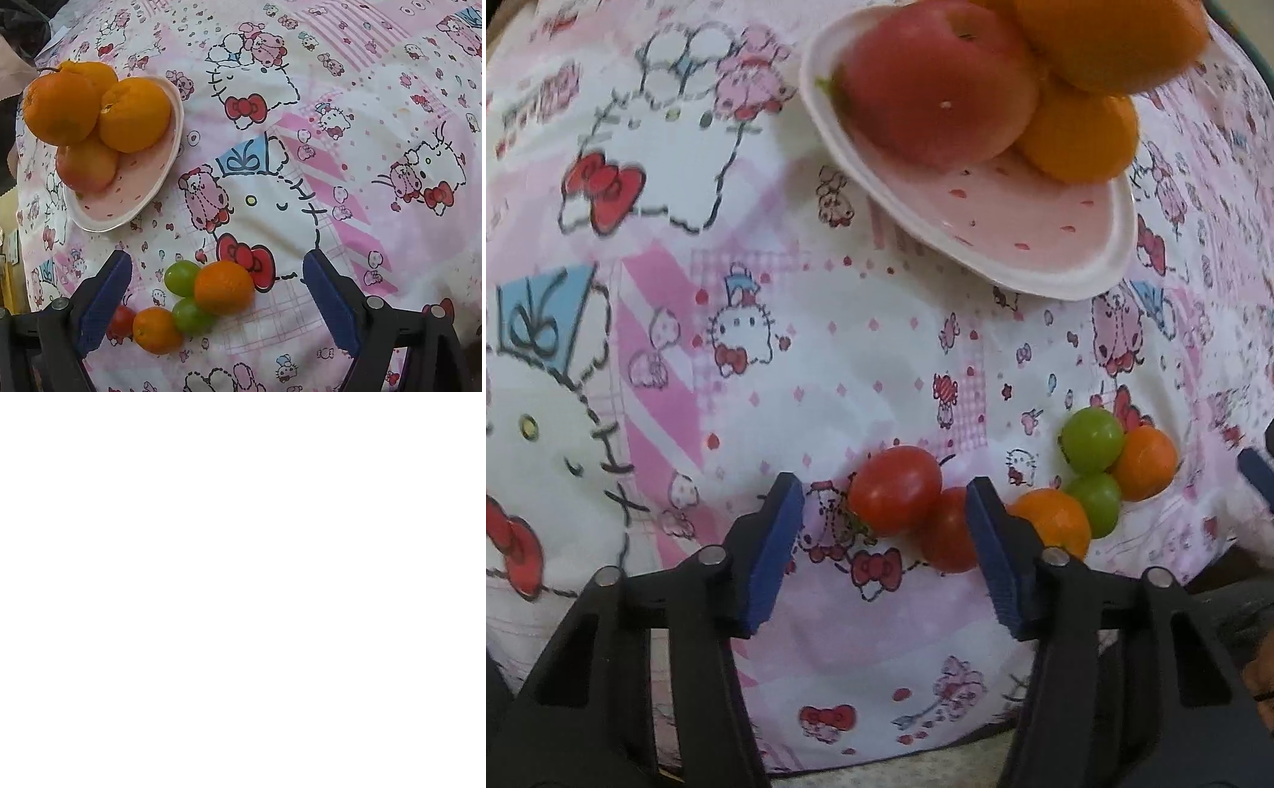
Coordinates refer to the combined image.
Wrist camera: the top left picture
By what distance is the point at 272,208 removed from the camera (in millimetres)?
189

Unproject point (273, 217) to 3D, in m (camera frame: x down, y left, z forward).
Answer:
(0.016, -0.025, 0.187)

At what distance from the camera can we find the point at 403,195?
154 mm

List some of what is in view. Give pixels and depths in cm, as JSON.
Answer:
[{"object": "pink Hello Kitty cloth", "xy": [346, 100], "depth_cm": 18.4}, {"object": "grapes", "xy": [181, 277], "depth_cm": 18.8}]

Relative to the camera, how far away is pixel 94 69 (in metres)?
0.218

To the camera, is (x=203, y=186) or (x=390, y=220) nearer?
(x=390, y=220)

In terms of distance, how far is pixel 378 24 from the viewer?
0.174 m

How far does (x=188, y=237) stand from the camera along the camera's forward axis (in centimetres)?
21.7

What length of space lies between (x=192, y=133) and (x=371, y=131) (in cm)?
16.9

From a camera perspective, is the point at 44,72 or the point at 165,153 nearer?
the point at 165,153

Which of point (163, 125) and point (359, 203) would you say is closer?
point (359, 203)

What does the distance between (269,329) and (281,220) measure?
3.32 inches

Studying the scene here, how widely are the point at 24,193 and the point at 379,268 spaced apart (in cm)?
57.4

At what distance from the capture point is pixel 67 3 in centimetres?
74.6

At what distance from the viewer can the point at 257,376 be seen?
0.151 m

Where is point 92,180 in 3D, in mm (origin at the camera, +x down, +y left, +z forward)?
(-16, 160, 232)

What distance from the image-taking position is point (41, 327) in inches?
1.99

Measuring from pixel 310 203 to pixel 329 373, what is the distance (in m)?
0.131
